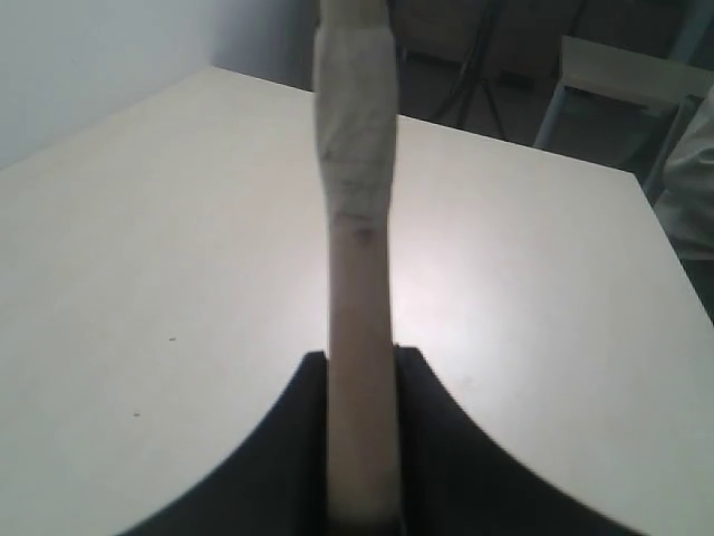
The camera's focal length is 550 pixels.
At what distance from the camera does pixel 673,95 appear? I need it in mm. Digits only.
1566
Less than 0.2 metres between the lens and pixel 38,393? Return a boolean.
false
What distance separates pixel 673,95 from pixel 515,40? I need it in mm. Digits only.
1833
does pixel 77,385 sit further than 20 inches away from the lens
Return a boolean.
false
